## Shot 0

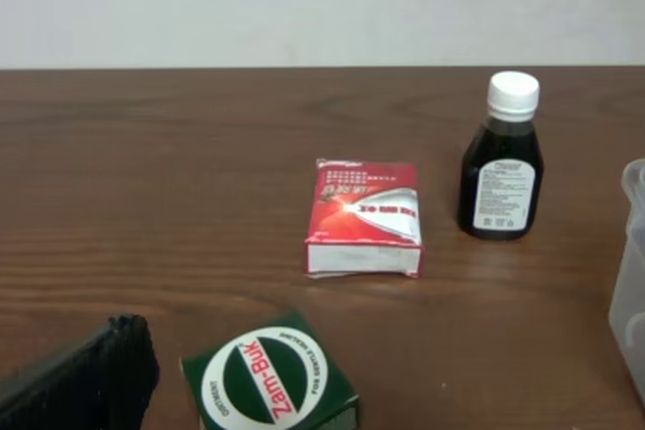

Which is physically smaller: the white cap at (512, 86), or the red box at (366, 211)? the white cap
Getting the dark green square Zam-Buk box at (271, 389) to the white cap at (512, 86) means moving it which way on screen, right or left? right
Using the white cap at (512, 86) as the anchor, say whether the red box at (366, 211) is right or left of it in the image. left
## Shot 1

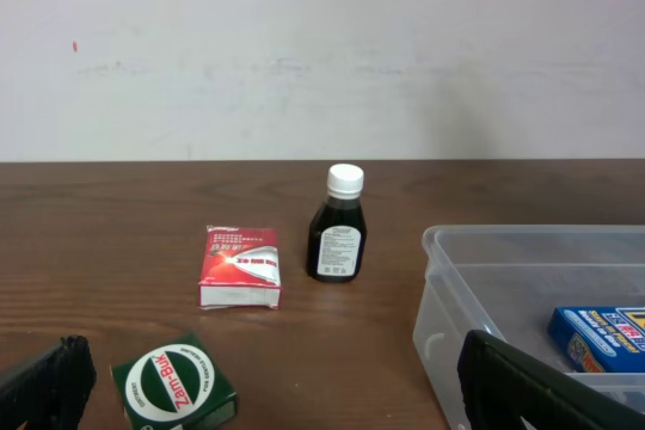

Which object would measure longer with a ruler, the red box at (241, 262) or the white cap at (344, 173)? the red box
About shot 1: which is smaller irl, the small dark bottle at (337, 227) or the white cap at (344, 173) the white cap
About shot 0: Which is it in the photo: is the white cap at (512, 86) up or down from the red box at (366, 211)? up
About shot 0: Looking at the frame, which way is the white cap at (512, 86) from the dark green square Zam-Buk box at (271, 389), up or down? up
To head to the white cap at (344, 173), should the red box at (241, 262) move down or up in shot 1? up
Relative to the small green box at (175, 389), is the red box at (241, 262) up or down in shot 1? up
